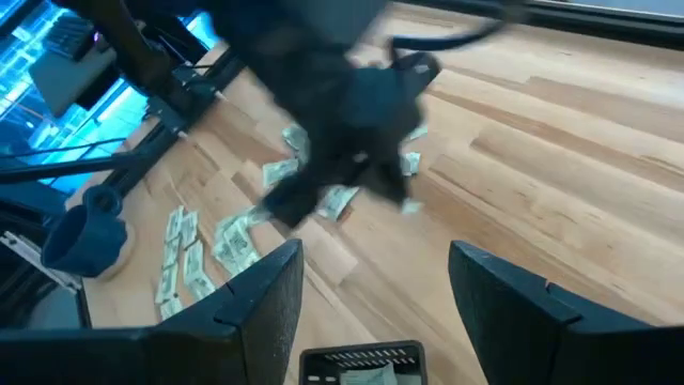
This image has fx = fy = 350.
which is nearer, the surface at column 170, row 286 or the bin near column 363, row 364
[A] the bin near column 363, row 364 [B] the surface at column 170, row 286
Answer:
A
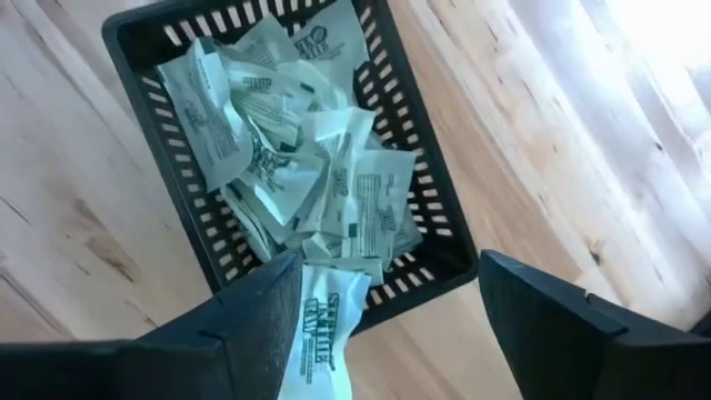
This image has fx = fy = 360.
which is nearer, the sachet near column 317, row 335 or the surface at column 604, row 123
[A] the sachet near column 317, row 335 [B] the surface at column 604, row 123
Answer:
A
